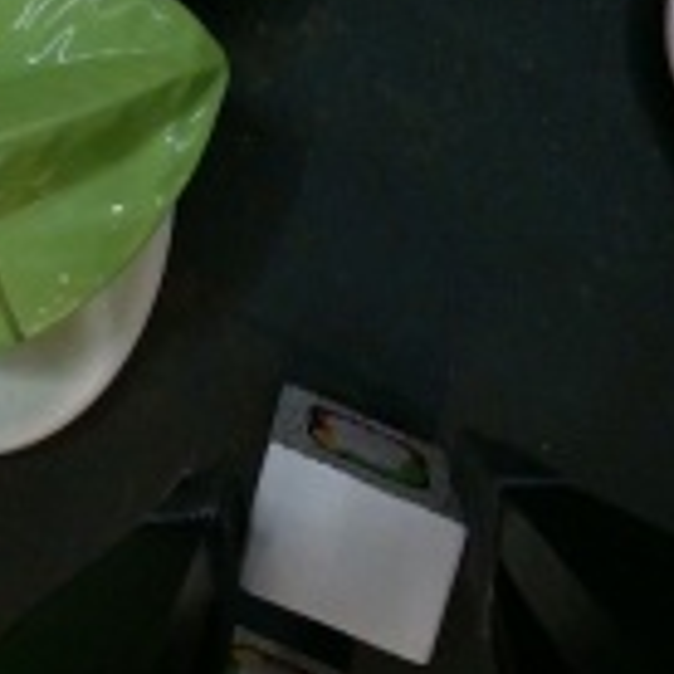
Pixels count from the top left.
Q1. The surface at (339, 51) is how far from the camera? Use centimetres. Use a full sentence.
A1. Along the camera's viewing axis, the surface at (339, 51) is 16.5 centimetres out.

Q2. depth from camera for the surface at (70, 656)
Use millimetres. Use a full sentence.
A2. The camera is separated from the surface at (70, 656) by 80 millimetres.

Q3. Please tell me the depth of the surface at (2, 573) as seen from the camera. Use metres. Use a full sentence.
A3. The camera is separated from the surface at (2, 573) by 0.183 metres.

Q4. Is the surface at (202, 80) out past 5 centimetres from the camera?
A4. Yes.

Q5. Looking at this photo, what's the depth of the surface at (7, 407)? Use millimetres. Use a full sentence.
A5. Measured from the camera, the surface at (7, 407) is 163 millimetres away.

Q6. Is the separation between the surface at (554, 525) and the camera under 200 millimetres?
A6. Yes.

